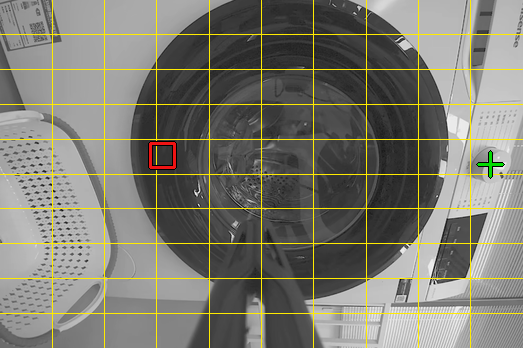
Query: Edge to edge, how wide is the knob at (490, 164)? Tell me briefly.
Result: About 2 inches, judging by the image.
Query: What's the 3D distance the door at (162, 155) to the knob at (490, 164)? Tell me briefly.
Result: 18 inches
